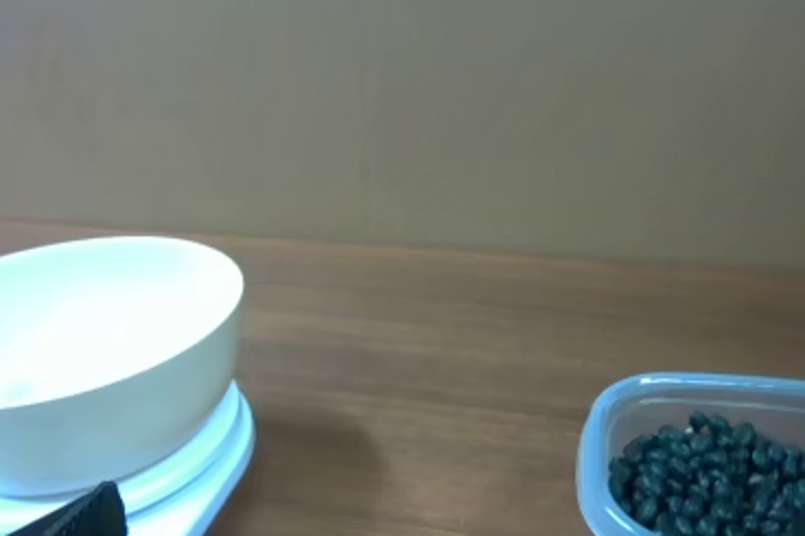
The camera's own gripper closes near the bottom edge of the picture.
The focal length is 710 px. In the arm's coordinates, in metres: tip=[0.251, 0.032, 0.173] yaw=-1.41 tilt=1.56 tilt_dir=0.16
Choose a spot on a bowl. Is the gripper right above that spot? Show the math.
Bowl: at (42, 370)
Where the gripper would land: below the picture
Offset right in the picture: about -0.238 m
Offset up in the picture: about 0.255 m
Picture right, in the arm's axes = (cos(yaw), sin(yaw)) = (cos(-1.41), sin(-1.41)) = (0.160, -0.987)
Picture up, in the arm's axes = (-sin(yaw), cos(yaw)) = (0.987, 0.160)
Move = offset right * picture right + offset up * picture up = -0.238 * (0.160, -0.987) + 0.255 * (0.987, 0.160) = (0.214, 0.276) m
Goal = tip + move = (0.251, 0.032) + (0.214, 0.276) = (0.465, 0.308) m
Distance to move = sqrt(0.214^2 + 0.276^2) = 0.349 m
Lined up (within 0.02 m)? 0.349 >= 0.02, so no
